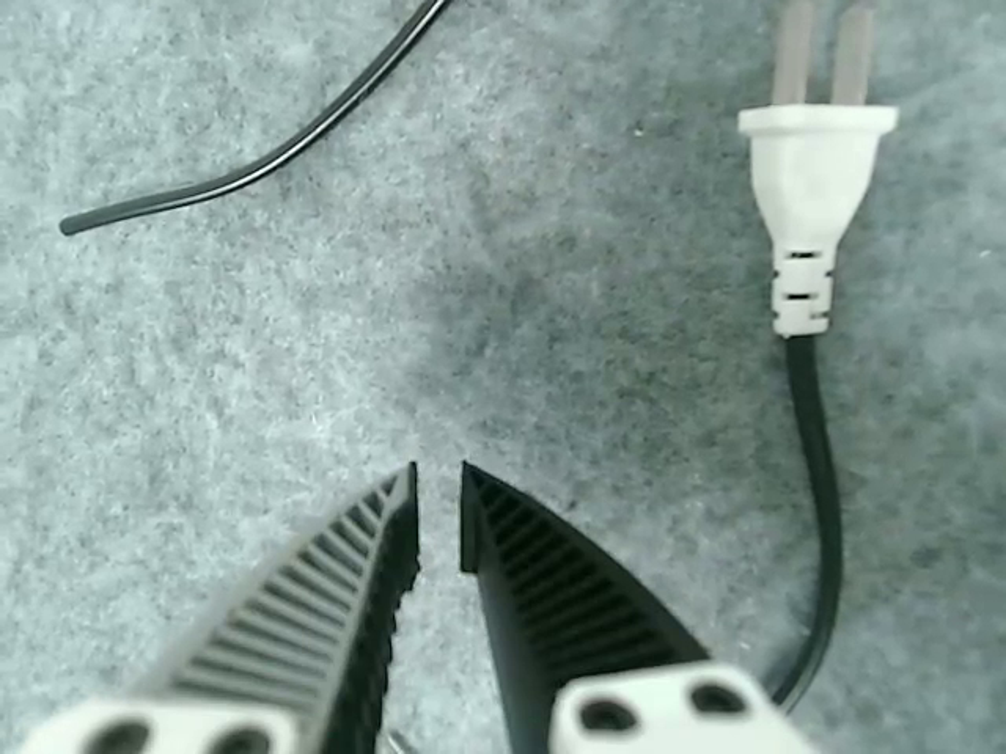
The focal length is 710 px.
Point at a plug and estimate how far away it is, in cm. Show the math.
Pixel: (811, 150)
Edges: (752, 145), (869, 184)
Span in the image = √((869 - 752)² + (184 - 145)²) = 123 px
Real span ≈ 2.0 cm
Depth = focal length · real span / span in the image = 710 · 2.0 / 123 = 11.5 cm
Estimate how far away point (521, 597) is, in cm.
9.6
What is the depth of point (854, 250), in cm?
12.7
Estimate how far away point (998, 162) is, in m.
0.120
